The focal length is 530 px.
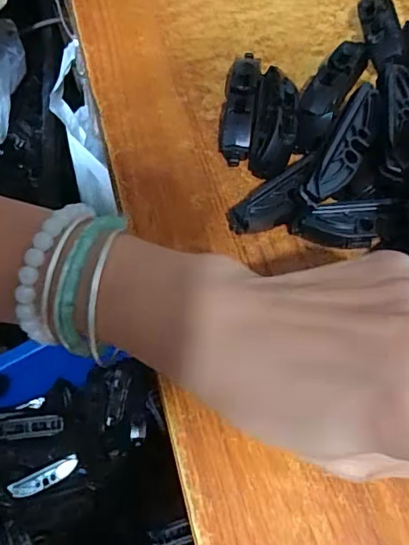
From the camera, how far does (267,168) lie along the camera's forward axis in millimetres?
271

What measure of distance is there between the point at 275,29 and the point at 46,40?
0.606 m

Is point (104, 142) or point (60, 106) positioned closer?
point (104, 142)

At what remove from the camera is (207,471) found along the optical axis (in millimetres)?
215

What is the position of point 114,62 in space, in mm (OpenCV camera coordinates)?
(-60, -141, 340)

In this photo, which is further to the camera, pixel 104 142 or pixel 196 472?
pixel 104 142

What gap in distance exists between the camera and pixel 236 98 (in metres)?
0.295

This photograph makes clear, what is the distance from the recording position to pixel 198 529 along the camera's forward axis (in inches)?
8.09

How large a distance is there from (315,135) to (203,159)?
0.063 metres

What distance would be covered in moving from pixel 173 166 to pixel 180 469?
0.158m

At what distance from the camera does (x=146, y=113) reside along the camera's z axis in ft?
1.031

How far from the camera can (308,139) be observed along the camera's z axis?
0.281 m

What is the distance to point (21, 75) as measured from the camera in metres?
0.782

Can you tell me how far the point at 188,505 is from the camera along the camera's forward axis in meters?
0.210

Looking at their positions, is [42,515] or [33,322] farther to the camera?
[42,515]

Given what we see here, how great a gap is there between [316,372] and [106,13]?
31.1 centimetres

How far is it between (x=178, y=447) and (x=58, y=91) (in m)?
0.568

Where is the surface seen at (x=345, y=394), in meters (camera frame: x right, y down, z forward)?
(0.040, 0.034, 0.155)

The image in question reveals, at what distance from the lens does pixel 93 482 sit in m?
0.563

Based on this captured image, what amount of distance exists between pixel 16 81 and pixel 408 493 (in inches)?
30.52

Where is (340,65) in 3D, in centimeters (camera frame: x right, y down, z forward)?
(7.9, -12.2, 30.0)

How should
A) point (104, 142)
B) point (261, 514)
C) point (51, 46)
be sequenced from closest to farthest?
1. point (261, 514)
2. point (104, 142)
3. point (51, 46)

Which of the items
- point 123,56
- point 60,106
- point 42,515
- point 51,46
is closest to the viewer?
point 123,56
